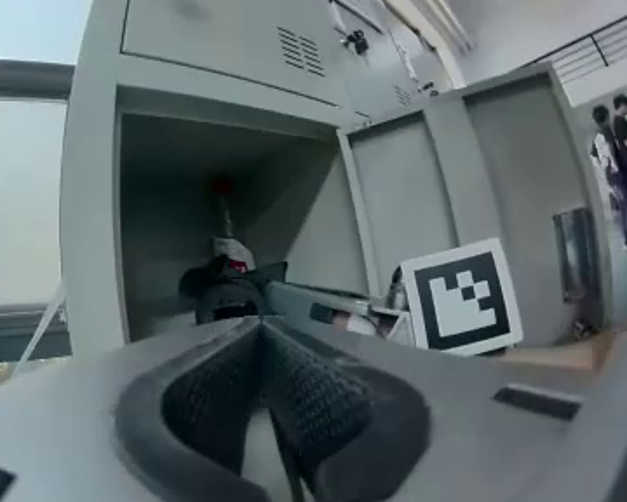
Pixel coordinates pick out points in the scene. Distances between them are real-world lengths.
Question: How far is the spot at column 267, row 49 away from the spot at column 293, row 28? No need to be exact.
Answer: about 3 inches

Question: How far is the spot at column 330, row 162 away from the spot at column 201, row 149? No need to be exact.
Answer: about 7 inches

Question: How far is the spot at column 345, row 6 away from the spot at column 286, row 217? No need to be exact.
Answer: about 17 inches

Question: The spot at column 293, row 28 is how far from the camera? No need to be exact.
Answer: about 10 inches

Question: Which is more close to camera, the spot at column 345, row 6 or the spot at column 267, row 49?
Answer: the spot at column 267, row 49

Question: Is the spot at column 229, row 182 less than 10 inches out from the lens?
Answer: no

